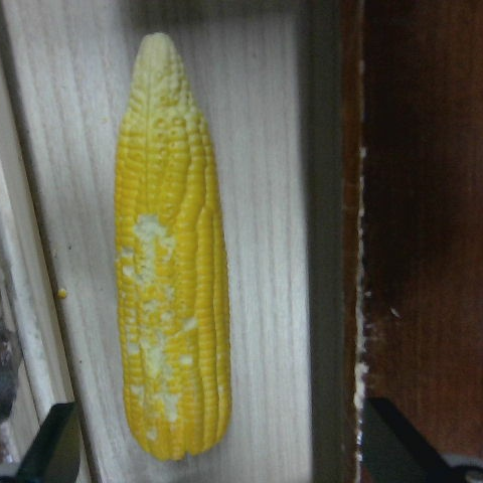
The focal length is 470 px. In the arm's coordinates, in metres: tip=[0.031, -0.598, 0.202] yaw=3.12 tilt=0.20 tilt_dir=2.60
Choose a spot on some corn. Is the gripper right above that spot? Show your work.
Corn: at (170, 244)
Spot straight below the gripper: (196, 363)
Gap right in the picture ≈ -0.009 m
Gap up in the picture ≈ 0.052 m
Picture right, in the arm's axes = (cos(yaw), sin(yaw)) = (cos(3.12), sin(3.12)) = (-1.000, 0.022)
Picture up, in the arm's axes = (-sin(yaw), cos(yaw)) = (-0.022, -1.000)
Move = gap right * picture right + gap up * picture up = -0.009 * (-1.000, 0.022) + 0.052 * (-0.022, -1.000) = (0.008, -0.052) m
Goal = tip + move = (0.031, -0.598) + (0.008, -0.052) = (0.039, -0.650) m
Length of the move = sqrt(0.008^2 + (-0.052)^2) = 0.053 m
Lined up (within 0.02 m)? 0.053 >= 0.02, so no
